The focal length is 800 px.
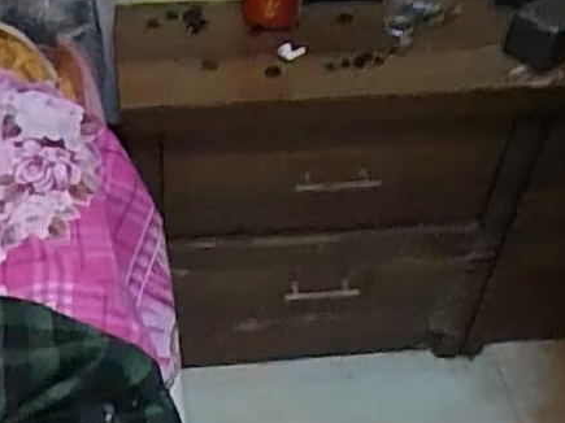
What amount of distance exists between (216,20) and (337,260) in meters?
0.322

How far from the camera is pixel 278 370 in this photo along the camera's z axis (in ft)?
3.670

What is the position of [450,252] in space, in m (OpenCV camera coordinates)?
(0.204, 0.050, 1.005)

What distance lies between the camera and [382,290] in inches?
40.93

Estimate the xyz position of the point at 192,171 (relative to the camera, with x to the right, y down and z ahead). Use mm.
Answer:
(-97, -43, 864)

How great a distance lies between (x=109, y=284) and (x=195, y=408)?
18.23 inches

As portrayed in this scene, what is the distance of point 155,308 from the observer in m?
0.756

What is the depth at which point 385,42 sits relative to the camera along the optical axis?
86.7 centimetres

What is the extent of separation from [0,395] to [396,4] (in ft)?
1.985

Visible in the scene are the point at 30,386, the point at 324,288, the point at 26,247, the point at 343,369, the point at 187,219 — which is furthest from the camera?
the point at 343,369

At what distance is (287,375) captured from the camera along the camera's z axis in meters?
1.115

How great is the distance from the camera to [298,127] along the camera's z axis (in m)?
0.831

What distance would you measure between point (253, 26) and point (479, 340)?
569mm

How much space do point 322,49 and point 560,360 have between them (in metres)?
0.587

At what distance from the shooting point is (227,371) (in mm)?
1116

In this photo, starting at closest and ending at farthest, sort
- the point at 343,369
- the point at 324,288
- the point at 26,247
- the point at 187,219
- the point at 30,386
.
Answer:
the point at 30,386 < the point at 26,247 < the point at 187,219 < the point at 324,288 < the point at 343,369

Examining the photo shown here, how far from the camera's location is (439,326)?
1123mm

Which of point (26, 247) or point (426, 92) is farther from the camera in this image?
point (426, 92)

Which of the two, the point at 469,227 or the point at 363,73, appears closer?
the point at 363,73

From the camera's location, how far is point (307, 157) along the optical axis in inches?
33.96

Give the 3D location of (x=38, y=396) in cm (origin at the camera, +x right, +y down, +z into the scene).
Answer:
(-16.3, 12.4, 52.2)

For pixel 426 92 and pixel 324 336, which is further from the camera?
pixel 324 336

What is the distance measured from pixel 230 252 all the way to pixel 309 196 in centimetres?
12.6
